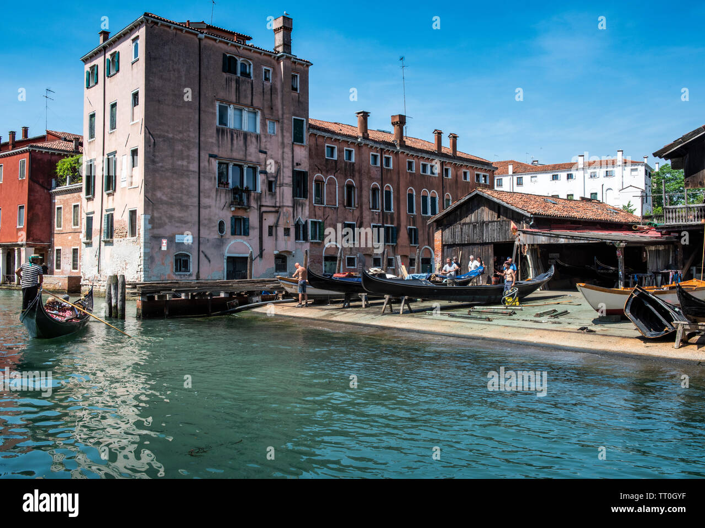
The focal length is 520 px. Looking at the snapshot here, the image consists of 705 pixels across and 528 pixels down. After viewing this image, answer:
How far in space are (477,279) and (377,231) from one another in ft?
41.2

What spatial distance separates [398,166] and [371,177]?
9.74 feet

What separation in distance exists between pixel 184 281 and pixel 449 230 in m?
13.4

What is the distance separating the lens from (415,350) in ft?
42.8

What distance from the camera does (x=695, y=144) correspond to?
1980cm

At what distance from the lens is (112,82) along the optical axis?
2928cm

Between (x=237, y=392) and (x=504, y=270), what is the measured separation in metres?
13.5

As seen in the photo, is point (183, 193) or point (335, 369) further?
point (183, 193)

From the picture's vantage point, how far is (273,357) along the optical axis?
11.9 metres

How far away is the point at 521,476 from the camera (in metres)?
5.20

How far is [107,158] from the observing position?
95.9 feet

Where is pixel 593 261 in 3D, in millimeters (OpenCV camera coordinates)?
(12208, -112, 26257)

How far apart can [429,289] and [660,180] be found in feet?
169

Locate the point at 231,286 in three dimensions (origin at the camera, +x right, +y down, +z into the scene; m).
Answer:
(-5.20, 0.98, 22.36)

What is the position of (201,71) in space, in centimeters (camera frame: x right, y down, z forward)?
(-827, -1055, 2840)

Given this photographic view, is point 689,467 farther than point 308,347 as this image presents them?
No

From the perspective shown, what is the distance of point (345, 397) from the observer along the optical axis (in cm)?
832

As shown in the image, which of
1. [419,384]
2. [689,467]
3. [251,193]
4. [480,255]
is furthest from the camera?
[251,193]

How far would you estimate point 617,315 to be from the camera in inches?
601

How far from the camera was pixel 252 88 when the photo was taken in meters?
30.5

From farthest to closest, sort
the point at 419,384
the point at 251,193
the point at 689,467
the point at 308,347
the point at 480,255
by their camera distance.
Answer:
the point at 251,193, the point at 480,255, the point at 308,347, the point at 419,384, the point at 689,467

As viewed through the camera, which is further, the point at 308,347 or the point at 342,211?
the point at 342,211

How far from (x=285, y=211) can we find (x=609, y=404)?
25635mm
